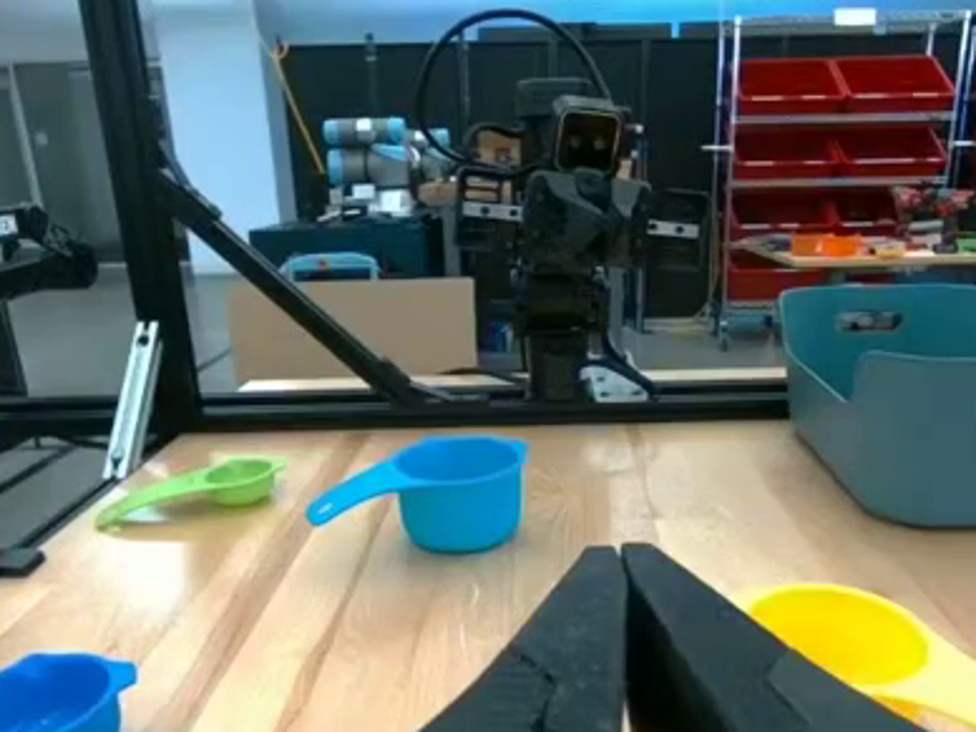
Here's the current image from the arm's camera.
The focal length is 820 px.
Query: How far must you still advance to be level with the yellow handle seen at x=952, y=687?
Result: 6.2 in.
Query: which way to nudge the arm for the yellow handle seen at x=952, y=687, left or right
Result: Right.
